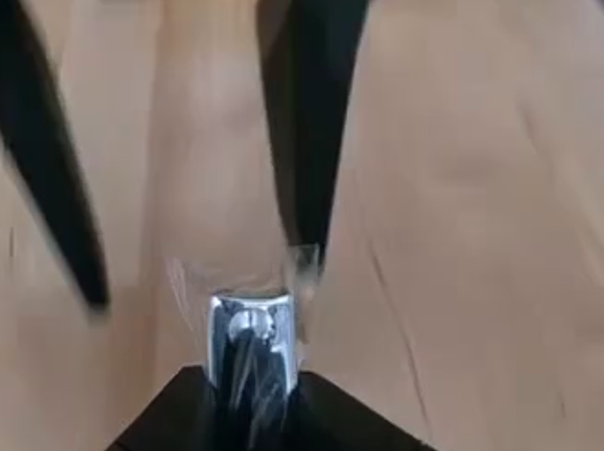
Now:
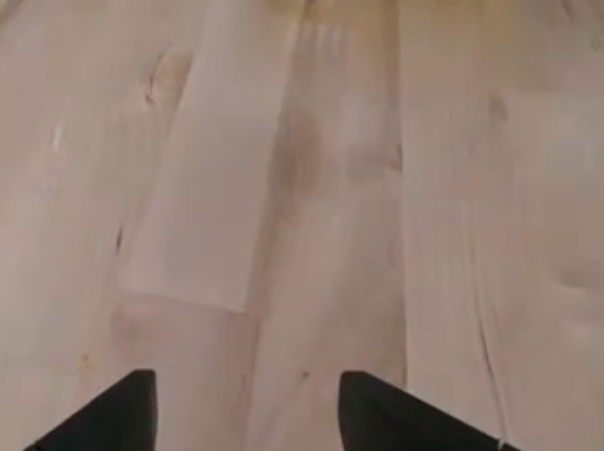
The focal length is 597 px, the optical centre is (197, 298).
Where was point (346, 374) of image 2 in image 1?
on the gripper
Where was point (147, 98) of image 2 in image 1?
hidden
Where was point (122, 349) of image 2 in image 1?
[26, 342]
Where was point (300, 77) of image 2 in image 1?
[164, 51]
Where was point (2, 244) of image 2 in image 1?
out of view
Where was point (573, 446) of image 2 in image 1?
[467, 327]
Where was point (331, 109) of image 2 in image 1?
[197, 73]
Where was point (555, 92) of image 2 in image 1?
[412, 4]
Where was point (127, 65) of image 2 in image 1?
out of view
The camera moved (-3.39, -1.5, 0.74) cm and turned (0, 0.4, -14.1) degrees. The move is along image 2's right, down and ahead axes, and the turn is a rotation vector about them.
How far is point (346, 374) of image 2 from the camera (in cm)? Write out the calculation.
Same point in image 1: it moves with the camera, so can't triangulate
Depth ≈ 10.9 cm
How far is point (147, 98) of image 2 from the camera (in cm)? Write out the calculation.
Same point in image 1: hidden, so can't triangulate
Depth ≈ 24.4 cm
